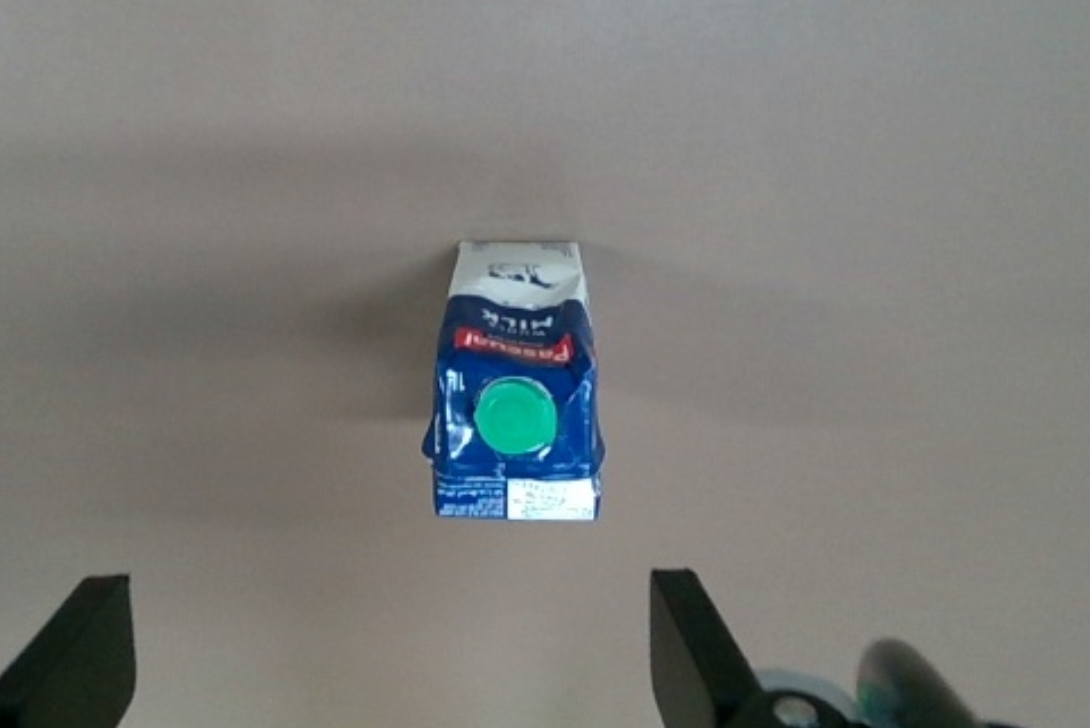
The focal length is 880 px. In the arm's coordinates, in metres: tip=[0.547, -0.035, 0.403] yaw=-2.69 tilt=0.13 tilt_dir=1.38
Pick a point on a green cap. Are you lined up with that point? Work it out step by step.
Green cap: at (517, 420)
Spot straight below the gripper: (476, 220)
Offset right in the picture ≈ 0.026 m
Offset up in the picture ≈ -0.048 m
Picture right, in the arm's axes = (cos(yaw), sin(yaw)) = (cos(-2.69), sin(-2.69)) = (-0.900, -0.436)
Picture up, in the arm's axes = (-sin(yaw), cos(yaw)) = (0.436, -0.900)
Move = offset right × picture right + offset up × picture up = 0.026 × (-0.900, -0.436) + (-0.048) × (0.436, -0.900) = (-0.044, 0.032) m
Goal = tip + move = (0.547, -0.035) + (-0.044, 0.032) = (0.503, -0.003) m
Distance to move = √((-0.044)² + 0.032²) = 0.054 m
Lined up (within 0.02 m)? 0.054 ≥ 0.02, so no
